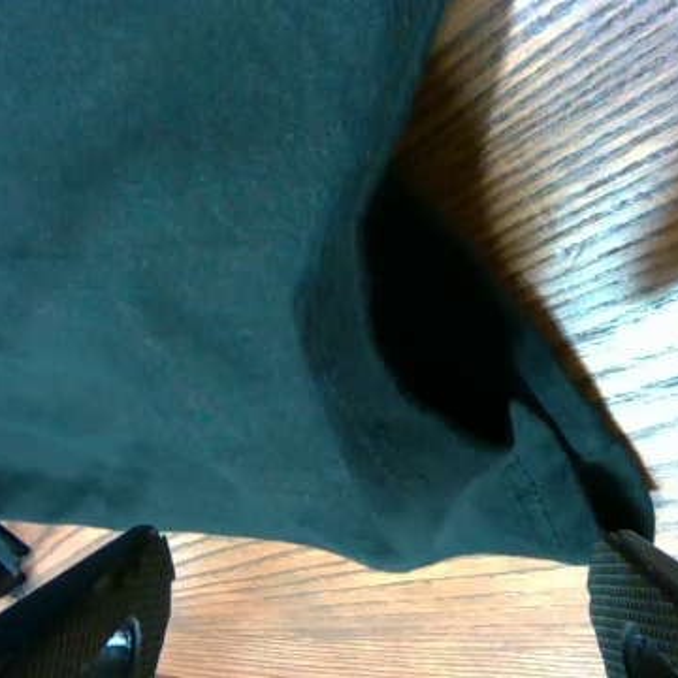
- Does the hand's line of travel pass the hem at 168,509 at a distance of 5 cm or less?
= No
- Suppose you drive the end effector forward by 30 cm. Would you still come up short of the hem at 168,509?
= No
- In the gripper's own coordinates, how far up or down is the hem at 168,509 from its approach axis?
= Down 9.2 cm
